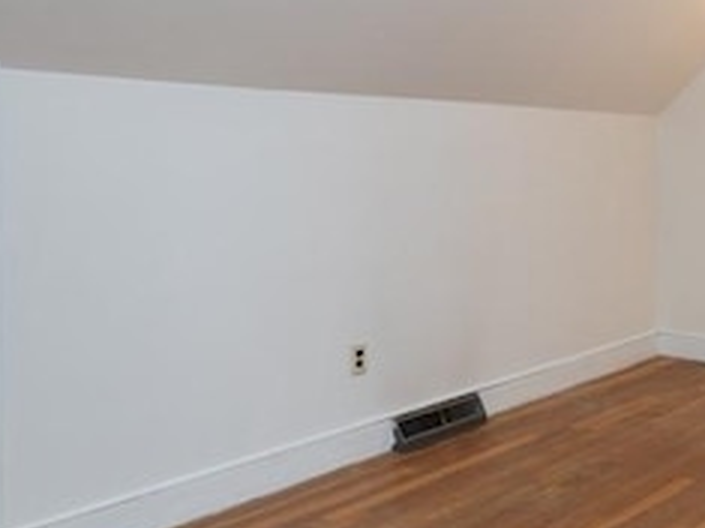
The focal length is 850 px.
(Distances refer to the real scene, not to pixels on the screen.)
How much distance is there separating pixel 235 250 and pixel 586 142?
212cm

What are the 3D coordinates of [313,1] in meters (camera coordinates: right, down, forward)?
(-0.11, -0.83, 2.67)

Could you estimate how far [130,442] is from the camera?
279cm

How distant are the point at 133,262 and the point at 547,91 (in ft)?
6.80

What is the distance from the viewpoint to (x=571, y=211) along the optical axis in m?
4.19

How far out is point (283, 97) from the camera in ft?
9.97

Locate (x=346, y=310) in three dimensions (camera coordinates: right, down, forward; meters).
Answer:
(0.00, 0.16, 3.28)

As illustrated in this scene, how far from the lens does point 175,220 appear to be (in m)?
2.82

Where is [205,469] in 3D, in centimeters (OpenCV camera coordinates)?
(-43, 64, 295)

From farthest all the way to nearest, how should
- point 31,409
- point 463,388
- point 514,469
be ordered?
point 463,388 → point 514,469 → point 31,409

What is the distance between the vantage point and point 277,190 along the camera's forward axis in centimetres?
306

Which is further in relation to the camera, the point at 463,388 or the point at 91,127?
the point at 463,388

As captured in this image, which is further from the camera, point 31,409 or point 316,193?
point 316,193

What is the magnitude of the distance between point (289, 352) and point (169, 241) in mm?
607

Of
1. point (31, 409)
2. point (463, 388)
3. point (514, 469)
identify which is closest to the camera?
point (31, 409)

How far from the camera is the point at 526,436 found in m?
3.52

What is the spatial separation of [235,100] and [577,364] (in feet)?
7.51

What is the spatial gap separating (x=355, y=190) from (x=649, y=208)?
2.18 meters

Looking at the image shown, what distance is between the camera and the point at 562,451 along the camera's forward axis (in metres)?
3.31

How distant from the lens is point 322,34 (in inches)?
111

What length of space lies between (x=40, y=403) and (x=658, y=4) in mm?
2859

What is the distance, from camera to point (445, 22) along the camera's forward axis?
303cm

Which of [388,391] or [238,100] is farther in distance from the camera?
[388,391]
